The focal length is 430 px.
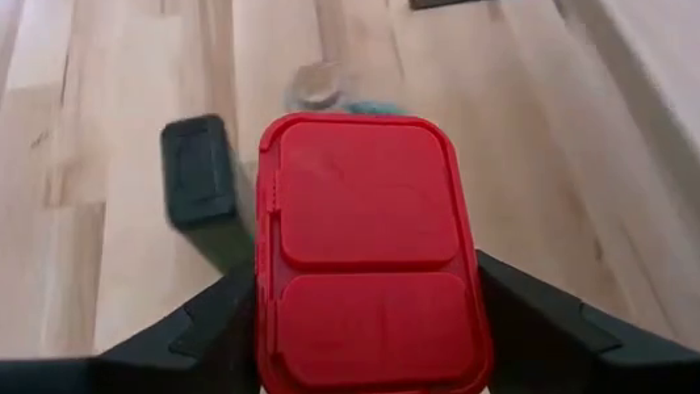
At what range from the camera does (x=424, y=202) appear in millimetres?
95

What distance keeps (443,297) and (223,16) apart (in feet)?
1.11

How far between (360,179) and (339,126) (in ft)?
0.05

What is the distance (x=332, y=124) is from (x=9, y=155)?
0.31 m

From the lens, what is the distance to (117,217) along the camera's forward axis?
0.27 metres

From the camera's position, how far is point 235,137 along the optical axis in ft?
0.99

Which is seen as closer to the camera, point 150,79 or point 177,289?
point 177,289

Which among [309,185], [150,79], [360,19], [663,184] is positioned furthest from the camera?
[360,19]

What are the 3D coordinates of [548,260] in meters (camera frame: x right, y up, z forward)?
(0.122, -0.039, 0.270)

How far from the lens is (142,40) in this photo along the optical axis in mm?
338

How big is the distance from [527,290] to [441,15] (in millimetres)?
322

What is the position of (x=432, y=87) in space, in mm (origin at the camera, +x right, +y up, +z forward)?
(61, 82, 323)

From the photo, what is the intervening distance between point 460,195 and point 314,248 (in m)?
0.04

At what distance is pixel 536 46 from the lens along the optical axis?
342 mm

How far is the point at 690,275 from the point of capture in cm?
26.9

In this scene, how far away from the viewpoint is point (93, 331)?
24.4 cm

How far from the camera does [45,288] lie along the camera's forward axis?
254 millimetres

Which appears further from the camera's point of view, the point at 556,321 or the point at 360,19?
the point at 360,19

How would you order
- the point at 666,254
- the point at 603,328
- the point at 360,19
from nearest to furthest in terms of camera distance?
the point at 603,328 < the point at 666,254 < the point at 360,19

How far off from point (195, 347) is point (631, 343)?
0.207ft

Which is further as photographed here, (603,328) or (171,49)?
(171,49)

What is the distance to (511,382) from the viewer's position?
83mm

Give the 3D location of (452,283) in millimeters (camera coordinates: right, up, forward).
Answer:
(21, -18, 89)
